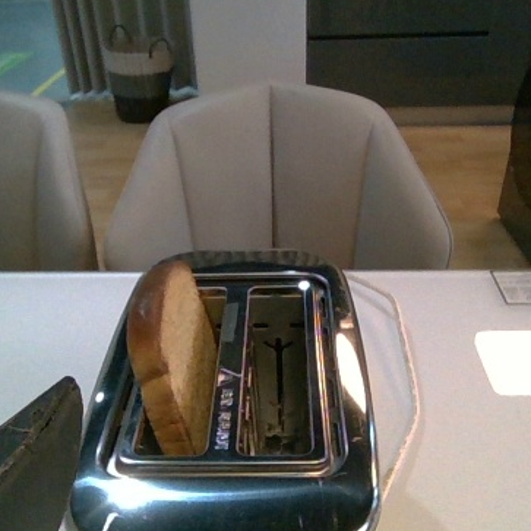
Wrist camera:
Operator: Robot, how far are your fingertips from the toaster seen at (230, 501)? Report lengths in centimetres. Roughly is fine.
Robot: Around 18 cm, I'd say.
